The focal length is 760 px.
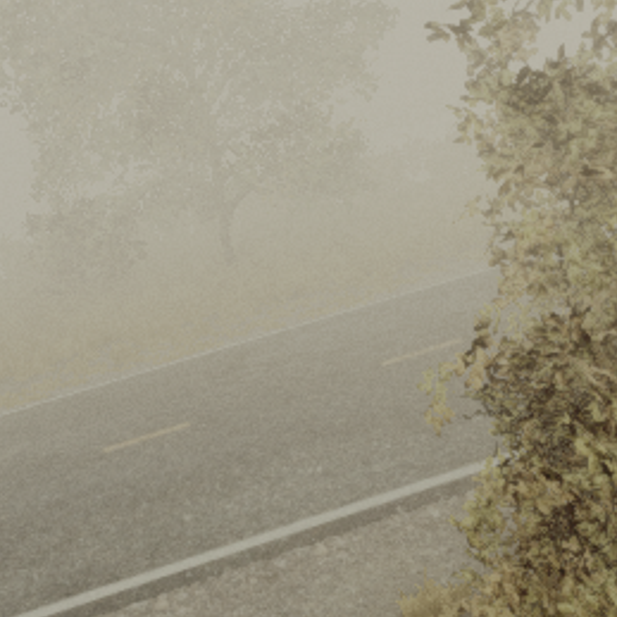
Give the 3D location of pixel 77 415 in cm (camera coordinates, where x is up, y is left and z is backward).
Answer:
(-205, 443, -1393)

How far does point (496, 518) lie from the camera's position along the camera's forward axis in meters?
5.56

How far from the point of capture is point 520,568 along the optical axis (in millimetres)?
5718

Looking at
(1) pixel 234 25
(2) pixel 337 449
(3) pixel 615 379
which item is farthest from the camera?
(1) pixel 234 25

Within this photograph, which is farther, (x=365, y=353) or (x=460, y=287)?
(x=460, y=287)

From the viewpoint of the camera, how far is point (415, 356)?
45.2ft

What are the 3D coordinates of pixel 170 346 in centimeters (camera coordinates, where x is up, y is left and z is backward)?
(-90, 334, -1768)

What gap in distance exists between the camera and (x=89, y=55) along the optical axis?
688 inches

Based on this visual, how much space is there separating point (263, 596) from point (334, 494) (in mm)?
1891

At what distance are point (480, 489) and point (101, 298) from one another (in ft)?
60.5

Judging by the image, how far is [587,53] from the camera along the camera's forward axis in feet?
26.8

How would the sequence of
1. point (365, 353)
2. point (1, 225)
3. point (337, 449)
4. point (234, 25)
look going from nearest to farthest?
point (337, 449) → point (365, 353) → point (234, 25) → point (1, 225)

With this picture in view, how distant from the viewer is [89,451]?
12.2 m

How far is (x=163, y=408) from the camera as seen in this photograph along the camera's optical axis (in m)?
13.5

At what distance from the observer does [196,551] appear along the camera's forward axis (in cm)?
931

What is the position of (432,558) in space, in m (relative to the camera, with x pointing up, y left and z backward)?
(-2.77, -1.28, -8.89)

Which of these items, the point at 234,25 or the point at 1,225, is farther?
the point at 1,225

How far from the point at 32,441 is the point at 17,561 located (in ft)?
12.5

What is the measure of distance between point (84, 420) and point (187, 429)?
2435 millimetres

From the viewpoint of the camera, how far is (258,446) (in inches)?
453

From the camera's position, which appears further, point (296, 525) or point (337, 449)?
point (337, 449)

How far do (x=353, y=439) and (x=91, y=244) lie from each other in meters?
13.6
